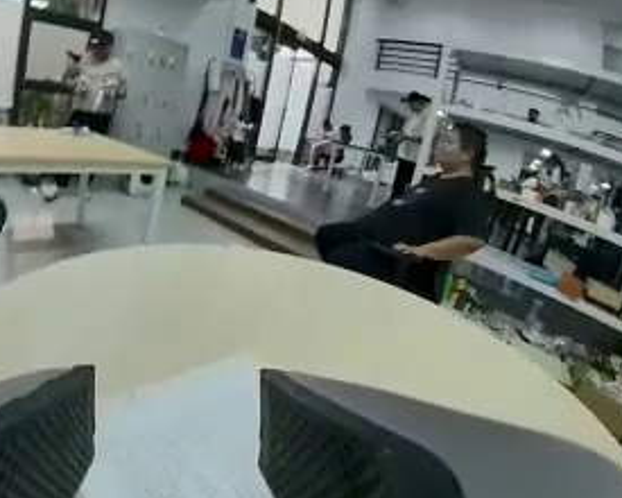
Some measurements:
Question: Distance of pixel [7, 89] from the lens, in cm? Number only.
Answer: 235.8

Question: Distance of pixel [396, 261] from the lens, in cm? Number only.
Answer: 162.9

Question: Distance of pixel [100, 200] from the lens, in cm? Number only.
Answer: 282.8

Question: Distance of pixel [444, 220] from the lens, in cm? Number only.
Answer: 166.8

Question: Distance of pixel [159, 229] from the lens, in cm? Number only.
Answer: 262.9

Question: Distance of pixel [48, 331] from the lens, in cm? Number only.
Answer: 32.0

